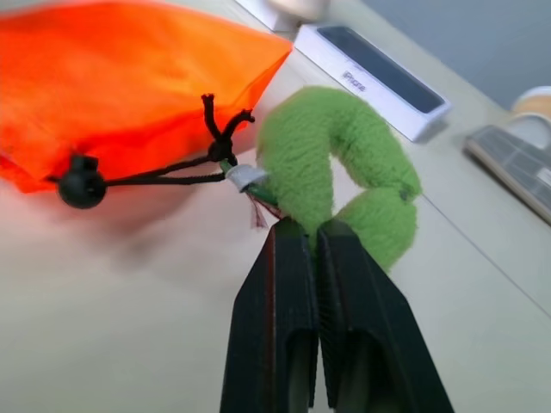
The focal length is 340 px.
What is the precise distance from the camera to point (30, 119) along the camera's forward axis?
0.445 ft

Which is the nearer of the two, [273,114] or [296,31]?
[273,114]

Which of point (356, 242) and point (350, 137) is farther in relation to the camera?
point (350, 137)

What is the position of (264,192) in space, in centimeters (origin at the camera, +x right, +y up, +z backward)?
(-0.2, 0.4, -9.6)

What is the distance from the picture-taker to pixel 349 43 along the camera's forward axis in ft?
1.262

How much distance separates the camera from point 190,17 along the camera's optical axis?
21.9 cm

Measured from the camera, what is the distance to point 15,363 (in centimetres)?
11.6

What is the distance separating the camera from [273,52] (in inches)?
8.58

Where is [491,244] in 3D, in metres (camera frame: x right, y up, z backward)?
(0.177, -0.030, -0.271)

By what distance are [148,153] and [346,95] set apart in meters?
0.107

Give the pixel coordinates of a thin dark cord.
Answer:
(164, 179)

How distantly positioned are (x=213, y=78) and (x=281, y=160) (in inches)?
5.70

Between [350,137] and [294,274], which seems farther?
[350,137]

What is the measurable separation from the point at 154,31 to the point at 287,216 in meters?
0.185

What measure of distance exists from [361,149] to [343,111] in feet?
0.044

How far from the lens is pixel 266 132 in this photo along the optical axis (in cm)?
10.3

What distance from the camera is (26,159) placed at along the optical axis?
132mm

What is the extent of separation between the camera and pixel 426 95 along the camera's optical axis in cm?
37.1
